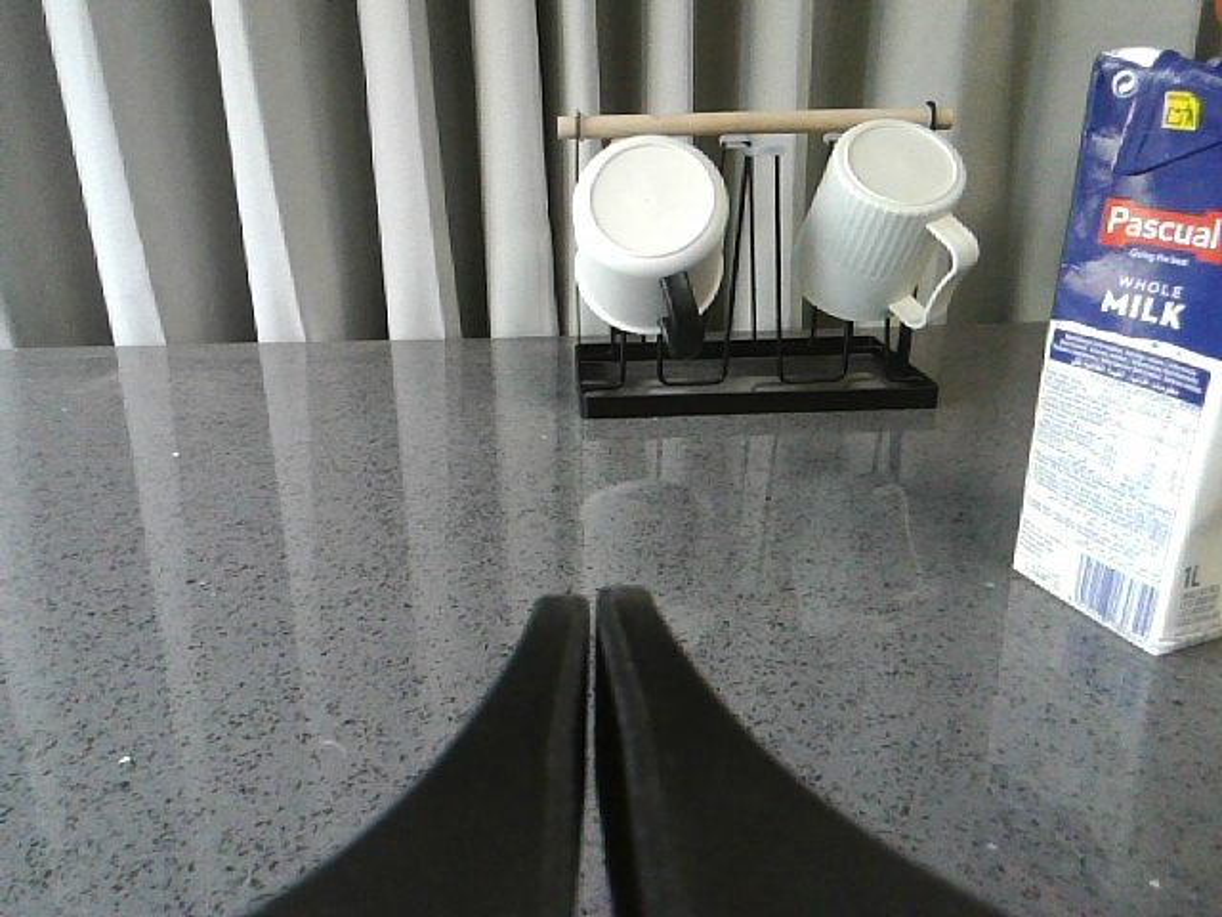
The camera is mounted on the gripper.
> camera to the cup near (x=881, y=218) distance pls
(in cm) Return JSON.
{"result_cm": 52.1}
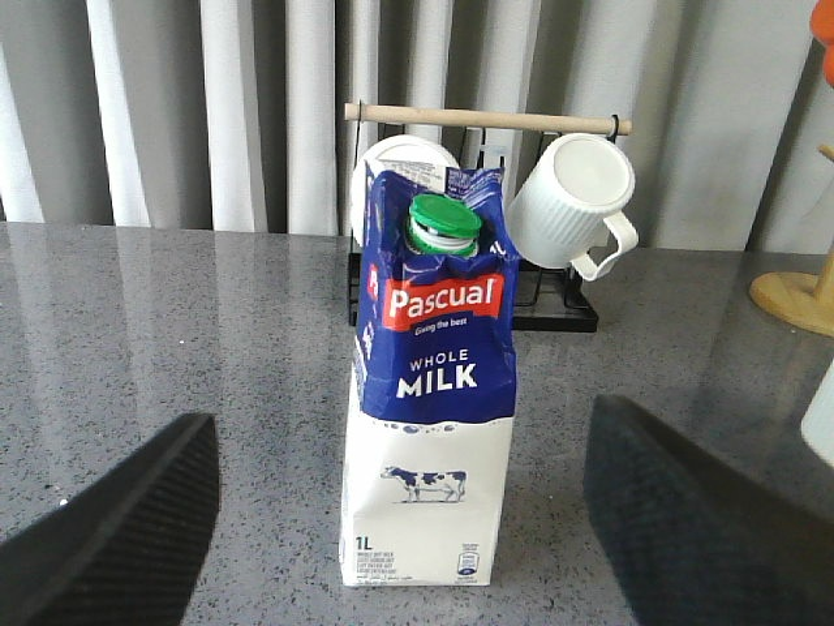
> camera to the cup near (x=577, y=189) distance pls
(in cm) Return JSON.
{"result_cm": 49.2}
